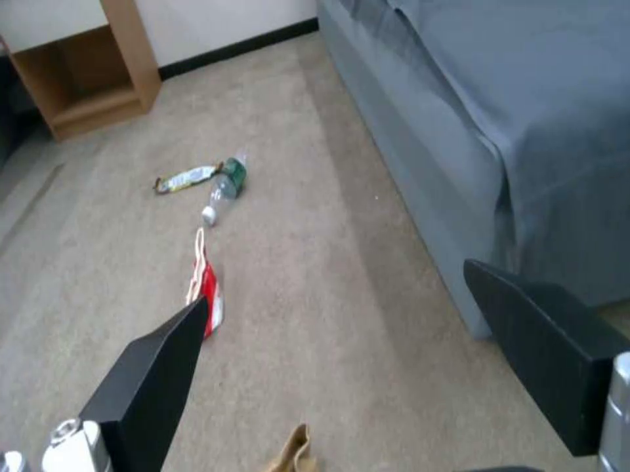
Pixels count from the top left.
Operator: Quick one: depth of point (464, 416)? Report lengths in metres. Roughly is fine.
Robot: It's about 0.42 meters away.
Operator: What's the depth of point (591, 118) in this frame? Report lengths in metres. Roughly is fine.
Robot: It's roughly 0.27 meters from the lens.
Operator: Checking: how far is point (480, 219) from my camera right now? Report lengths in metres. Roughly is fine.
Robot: Looks like 0.34 meters.
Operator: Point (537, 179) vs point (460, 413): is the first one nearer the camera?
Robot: Yes.
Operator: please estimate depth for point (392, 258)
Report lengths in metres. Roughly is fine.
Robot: The camera is 0.61 meters from point (392, 258).
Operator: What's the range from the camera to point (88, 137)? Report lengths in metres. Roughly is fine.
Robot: Somewhere near 1.27 meters.
